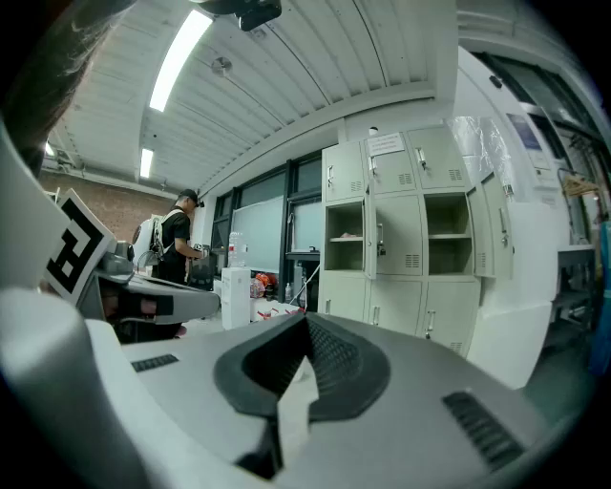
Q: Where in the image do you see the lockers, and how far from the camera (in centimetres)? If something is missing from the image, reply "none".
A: (401,239), 66cm
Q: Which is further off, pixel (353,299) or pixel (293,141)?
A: pixel (293,141)
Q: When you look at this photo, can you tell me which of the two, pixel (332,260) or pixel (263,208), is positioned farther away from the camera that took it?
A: pixel (263,208)
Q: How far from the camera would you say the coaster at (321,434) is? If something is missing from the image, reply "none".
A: none
